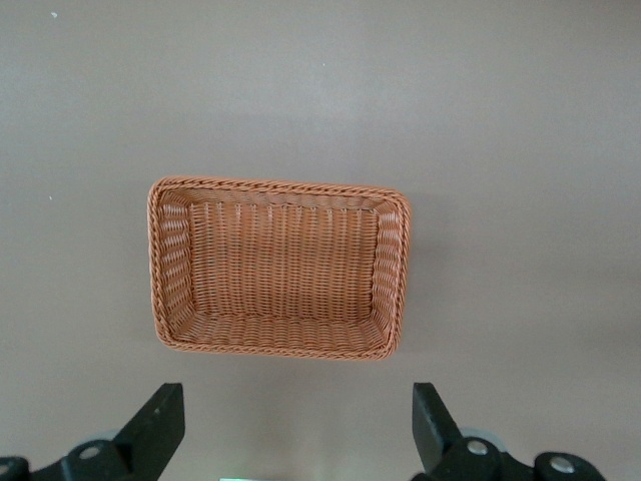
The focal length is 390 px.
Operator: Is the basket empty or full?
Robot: It's empty.
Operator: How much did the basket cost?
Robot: Can't tell from the photo.
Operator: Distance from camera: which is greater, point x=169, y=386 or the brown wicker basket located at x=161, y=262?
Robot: the brown wicker basket located at x=161, y=262
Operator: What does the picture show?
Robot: An empty, rectangular brown wicker basket sits on a plain grey surface, with two black gripper fingers at the bottom edge.
